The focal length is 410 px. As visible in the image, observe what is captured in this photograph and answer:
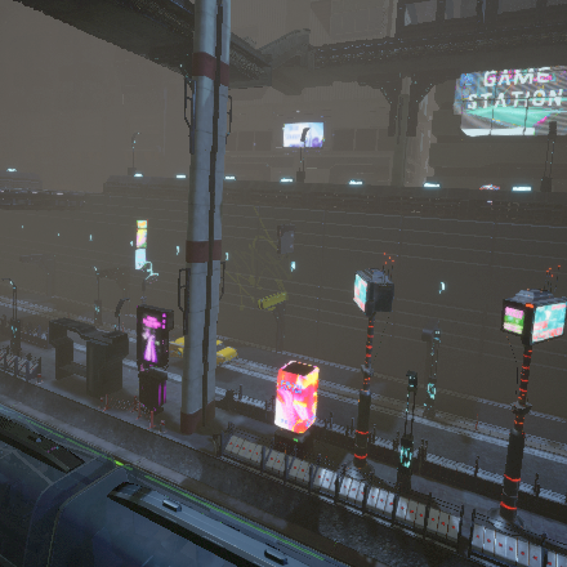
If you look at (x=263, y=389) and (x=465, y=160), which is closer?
(x=263, y=389)

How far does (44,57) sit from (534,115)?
70.2 metres

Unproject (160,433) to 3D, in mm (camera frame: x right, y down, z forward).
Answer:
(-6393, 7715, 22608)

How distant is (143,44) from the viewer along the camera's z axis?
20.8 metres

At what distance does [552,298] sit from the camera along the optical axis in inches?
621

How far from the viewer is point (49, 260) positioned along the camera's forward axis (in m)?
47.5

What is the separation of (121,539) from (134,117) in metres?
58.9

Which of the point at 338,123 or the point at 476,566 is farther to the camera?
the point at 338,123

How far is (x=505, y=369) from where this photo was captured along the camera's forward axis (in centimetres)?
2744

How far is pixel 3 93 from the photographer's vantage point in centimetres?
7087

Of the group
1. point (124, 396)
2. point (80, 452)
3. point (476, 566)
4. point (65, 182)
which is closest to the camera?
point (476, 566)

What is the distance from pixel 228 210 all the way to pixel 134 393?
16.7 metres

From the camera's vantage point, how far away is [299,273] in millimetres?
33787

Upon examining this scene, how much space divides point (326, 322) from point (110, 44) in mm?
56008

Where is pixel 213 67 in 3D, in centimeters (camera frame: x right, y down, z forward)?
(-340, -1056, 1929)

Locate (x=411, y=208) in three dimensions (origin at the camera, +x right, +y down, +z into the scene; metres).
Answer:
(9.28, -5.53, 29.08)

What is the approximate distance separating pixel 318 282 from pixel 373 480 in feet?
56.2

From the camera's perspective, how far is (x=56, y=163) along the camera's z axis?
68.6 meters

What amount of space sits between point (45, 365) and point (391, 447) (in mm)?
23835

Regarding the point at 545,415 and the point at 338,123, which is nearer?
the point at 545,415

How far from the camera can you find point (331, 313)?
32728 mm

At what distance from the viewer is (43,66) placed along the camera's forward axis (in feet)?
211

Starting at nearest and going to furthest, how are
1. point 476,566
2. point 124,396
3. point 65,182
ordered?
point 476,566 < point 124,396 < point 65,182
